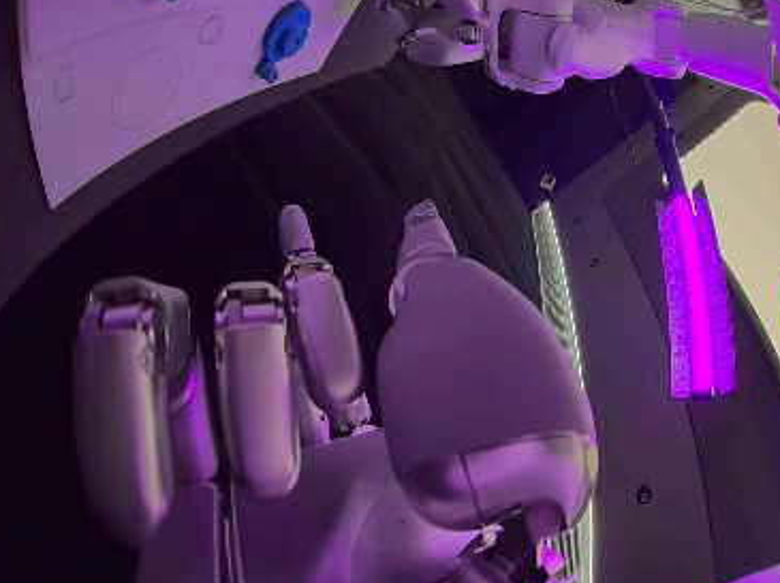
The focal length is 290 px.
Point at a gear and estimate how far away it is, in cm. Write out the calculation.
Location: (285, 30)
Opposite edges: (272, 61), (301, 3)
Size in the image = √((301 - 272)² + (61 - 3)²) = 65 px
Physical size ≈ 5.6 cm
Depth = focal length · physical size / size in the image = 290 · 5.6 / 65 = 25.0 cm
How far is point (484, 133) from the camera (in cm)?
263.0
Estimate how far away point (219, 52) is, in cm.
20.5
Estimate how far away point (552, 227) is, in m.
2.34
